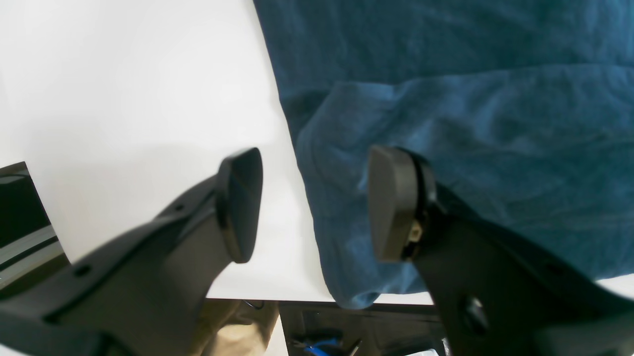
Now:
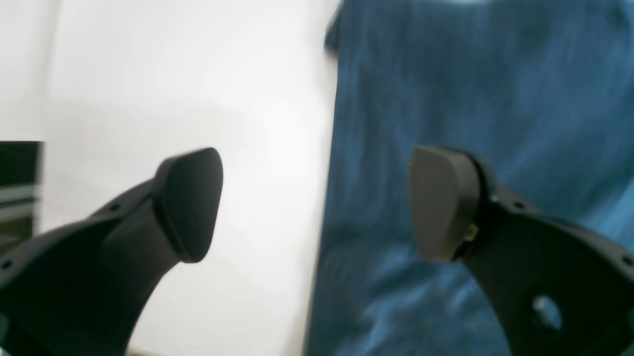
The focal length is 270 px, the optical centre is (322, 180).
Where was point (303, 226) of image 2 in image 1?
[276, 115]
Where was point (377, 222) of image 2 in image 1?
[355, 66]
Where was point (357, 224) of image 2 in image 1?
[332, 80]
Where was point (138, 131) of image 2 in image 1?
[83, 84]
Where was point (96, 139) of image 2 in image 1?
[55, 109]
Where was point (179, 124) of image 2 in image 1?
[113, 57]
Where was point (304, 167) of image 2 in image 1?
[248, 38]
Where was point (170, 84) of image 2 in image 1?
[85, 15]
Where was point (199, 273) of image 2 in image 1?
hidden
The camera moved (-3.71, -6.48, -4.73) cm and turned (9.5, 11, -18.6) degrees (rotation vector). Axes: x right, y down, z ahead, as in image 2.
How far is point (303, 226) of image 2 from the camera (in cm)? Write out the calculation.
Match in image 1: (276, 115)
Lens distortion: small
Without the rotation = (276, 115) rotated by (-9.5, -11, 18.6) degrees = (240, 139)
Shift in y = 139 - 226 = -87 px
Pixels from centre = 139 - 180 = -41 px
Depth = (focal length · move down - pixels from centre · move ahead) / shift = (270 · (-6.48) - (-41) · (-4.73)) / (-87) = (-1749.6 - 193.93) / (-87) = -1943.53 / (-87) = 22.3 cm
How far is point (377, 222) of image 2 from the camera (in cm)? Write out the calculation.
Match in image 1: (355, 66)
Lens distortion: small
Without the rotation = (355, 66) rotated by (-9.5, -11, 18.6) degrees = (329, 124)
Shift in y = 124 - 222 = -98 px
Pixels from centre = 124 - 180 = -56 px
Depth = (focal length · move down - pixels from centre · move ahead) / shift = (270 · (-6.48) - (-56) · (-4.73)) / (-98) = (-1749.6 - 264.88) / (-98) = -2014.48 / (-98) = 20.6 cm
